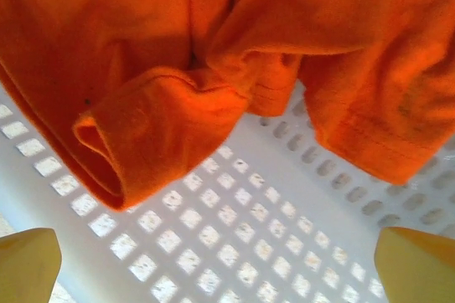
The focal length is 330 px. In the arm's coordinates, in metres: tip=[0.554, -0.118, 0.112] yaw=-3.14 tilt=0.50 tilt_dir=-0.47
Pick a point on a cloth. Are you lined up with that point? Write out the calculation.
Cloth: pixel (135, 33)
Spot straight below the gripper: (289, 154)
Offset right in the image ≈ -0.053 m
Offset up in the image ≈ 0.059 m
Image right, in the arm's axes = (cos(yaw), sin(yaw)) = (cos(-3.14), sin(-3.14)) = (-1.000, -0.002)
Image up, in the arm's axes = (-sin(yaw), cos(yaw)) = (0.002, -1.000)
Move = offset right × image right + offset up × image up = -0.053 × (-1.000, -0.002) + 0.059 × (0.002, -1.000) = (0.053, -0.059) m
New position = tip + move = (0.554, -0.118) + (0.053, -0.059) = (0.607, -0.177) m
Length of the move = √(0.053² + (-0.059)²) = 0.079 m
Lined up (within 0.02 m)? 0.079 ≥ 0.02, so no
